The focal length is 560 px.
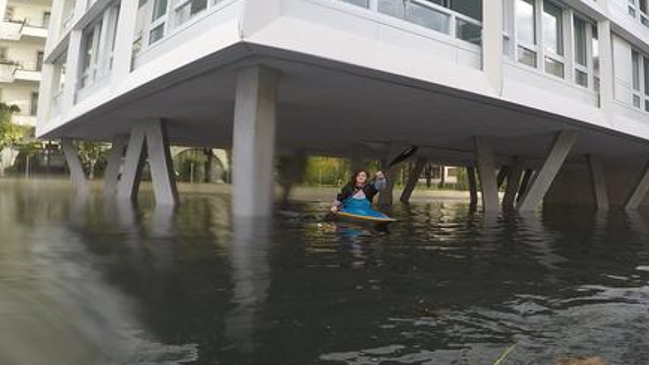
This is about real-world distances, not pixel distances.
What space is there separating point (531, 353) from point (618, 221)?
1498 centimetres

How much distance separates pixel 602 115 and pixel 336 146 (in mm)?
12916

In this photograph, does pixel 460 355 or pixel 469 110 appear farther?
pixel 469 110

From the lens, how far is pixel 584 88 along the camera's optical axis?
1572 centimetres

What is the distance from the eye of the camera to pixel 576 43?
1595cm

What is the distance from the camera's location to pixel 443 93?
11736mm

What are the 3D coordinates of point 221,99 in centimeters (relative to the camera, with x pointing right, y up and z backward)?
(-247, 205, -1360)

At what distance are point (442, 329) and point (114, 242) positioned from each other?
563cm

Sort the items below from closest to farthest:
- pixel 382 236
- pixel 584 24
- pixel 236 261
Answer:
pixel 236 261, pixel 382 236, pixel 584 24

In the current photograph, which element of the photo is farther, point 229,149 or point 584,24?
point 229,149

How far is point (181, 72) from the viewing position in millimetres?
11241

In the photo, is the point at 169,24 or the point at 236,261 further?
the point at 169,24

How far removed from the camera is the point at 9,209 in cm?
1489

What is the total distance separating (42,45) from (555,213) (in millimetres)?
47451

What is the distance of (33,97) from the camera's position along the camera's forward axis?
164 ft

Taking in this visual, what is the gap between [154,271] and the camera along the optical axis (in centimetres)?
533

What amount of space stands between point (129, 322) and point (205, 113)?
1345 centimetres

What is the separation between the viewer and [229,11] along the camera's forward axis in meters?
9.78

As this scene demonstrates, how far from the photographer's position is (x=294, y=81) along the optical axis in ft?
37.4

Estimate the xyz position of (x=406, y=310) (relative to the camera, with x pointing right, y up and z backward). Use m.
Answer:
(0.58, -0.89, -3.94)

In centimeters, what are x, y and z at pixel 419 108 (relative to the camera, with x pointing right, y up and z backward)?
(240, 188, -1370)

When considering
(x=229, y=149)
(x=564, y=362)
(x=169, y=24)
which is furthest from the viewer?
(x=229, y=149)

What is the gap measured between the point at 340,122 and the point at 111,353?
14.7 meters
